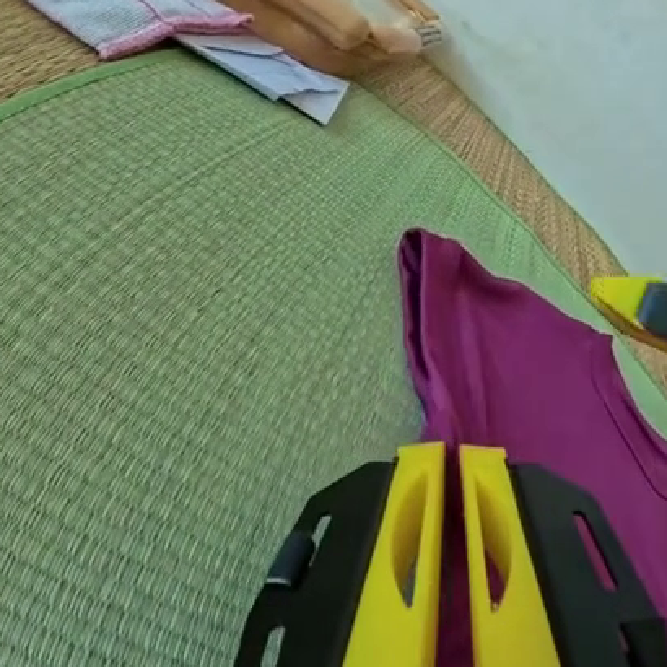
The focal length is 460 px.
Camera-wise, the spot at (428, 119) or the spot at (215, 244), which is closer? the spot at (215, 244)
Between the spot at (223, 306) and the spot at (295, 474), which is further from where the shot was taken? the spot at (223, 306)
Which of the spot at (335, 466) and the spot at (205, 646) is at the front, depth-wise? the spot at (205, 646)
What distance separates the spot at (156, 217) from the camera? 216 millimeters
